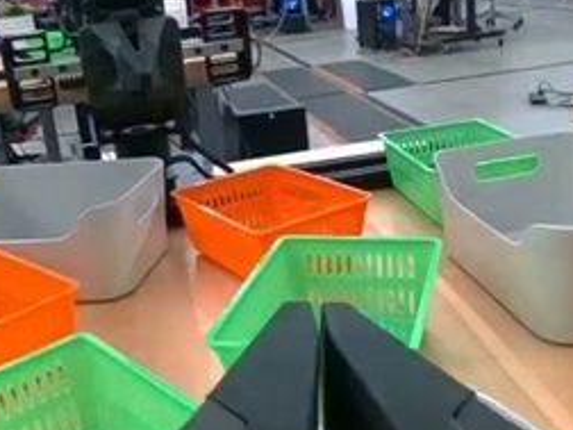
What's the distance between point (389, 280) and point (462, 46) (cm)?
452.6 cm
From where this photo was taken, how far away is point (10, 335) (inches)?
17.8 in
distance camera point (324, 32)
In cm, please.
498.1 cm
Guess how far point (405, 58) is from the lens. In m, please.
4.618 m
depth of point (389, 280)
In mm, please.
518 mm
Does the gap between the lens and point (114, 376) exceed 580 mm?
no
